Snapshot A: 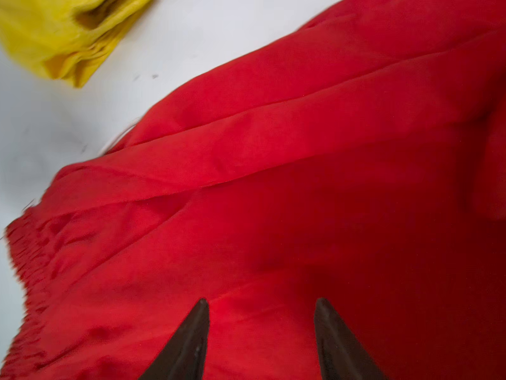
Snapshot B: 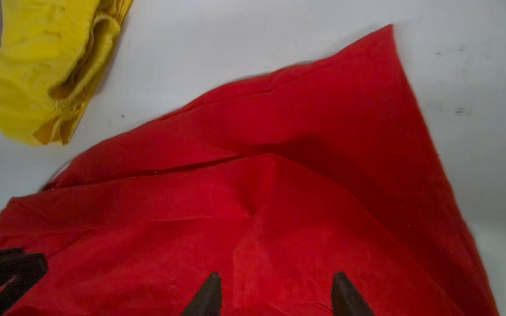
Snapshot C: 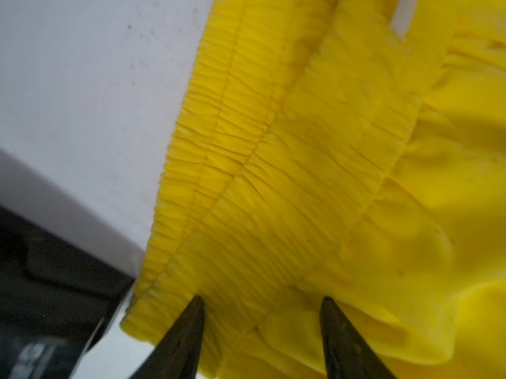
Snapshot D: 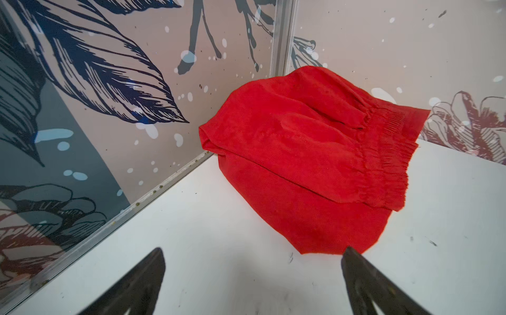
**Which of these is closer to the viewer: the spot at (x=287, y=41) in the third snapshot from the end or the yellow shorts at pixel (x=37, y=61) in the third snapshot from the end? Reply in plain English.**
Closer: the spot at (x=287, y=41) in the third snapshot from the end

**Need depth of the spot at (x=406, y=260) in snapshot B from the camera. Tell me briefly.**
Roughly 5.7 inches.

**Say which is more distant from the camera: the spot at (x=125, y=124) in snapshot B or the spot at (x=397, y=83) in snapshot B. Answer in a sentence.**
That would be the spot at (x=125, y=124) in snapshot B.

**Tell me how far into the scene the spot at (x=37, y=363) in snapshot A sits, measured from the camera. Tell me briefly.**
Estimated at 6.1 inches.

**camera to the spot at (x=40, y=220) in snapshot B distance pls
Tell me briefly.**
11.0 inches from the camera.

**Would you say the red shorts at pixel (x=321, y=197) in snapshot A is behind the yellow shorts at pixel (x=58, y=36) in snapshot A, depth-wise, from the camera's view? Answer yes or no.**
No.

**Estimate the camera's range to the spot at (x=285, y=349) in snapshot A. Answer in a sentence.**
It's 5.2 inches away.

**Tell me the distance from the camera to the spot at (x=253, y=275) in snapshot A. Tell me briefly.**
About 5.8 inches.

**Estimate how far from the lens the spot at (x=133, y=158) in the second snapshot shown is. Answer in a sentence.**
I'd say 10.9 inches.

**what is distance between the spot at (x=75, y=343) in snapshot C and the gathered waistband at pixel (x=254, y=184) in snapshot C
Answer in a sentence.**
I'd say 3.2 inches.

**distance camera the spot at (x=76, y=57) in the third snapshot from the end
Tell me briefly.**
Approximately 13.3 inches.

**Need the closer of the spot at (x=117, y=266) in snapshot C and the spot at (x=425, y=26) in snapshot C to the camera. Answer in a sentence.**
The spot at (x=425, y=26) in snapshot C is closer to the camera.

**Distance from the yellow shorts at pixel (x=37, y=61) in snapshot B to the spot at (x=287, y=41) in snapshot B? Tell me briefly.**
~14.7 inches

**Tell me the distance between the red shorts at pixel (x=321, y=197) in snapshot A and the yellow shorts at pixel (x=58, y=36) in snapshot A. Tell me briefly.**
Close to 13.3 inches.

